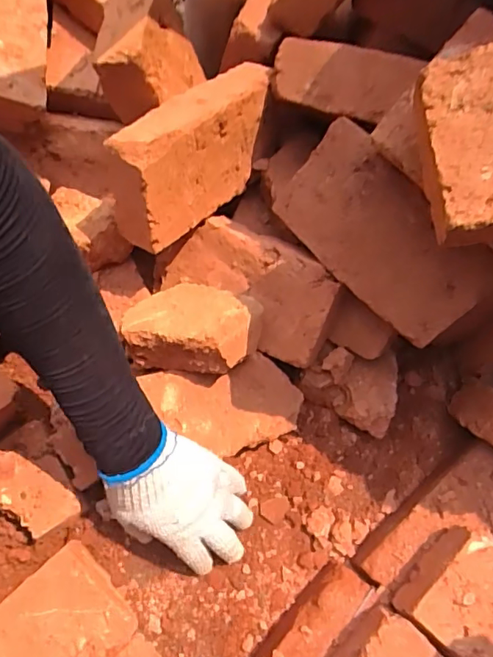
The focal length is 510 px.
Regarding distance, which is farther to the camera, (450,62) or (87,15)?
(87,15)

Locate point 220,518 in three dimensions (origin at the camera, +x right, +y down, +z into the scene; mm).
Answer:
(-28, 183, 474)

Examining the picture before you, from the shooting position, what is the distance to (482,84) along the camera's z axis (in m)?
0.326

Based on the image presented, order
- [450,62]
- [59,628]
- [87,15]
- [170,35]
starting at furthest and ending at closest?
[87,15] → [170,35] → [59,628] → [450,62]

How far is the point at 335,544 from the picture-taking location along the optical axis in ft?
1.793

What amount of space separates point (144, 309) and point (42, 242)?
0.652 ft

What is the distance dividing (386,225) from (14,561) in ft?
1.587

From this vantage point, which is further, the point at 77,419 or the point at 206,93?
the point at 206,93

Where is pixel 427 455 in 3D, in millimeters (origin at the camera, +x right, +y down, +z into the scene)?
(201, 149, 611)

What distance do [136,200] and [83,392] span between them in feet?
0.604

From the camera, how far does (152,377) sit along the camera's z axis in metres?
0.486

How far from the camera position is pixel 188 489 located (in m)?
0.447

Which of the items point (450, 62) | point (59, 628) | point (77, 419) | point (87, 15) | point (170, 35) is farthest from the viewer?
point (87, 15)

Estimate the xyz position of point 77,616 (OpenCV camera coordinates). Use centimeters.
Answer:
(-15.9, 26.9, 43.7)

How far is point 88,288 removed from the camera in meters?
0.341

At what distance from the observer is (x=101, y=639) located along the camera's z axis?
1.428ft

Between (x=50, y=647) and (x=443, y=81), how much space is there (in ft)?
1.763

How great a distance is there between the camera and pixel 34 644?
42.7 centimetres

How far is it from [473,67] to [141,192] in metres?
0.251

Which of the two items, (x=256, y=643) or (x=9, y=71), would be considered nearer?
(x=9, y=71)

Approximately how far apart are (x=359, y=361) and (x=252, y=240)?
0.578 feet

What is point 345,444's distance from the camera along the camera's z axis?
0.590 metres

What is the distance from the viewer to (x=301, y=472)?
57.0 cm
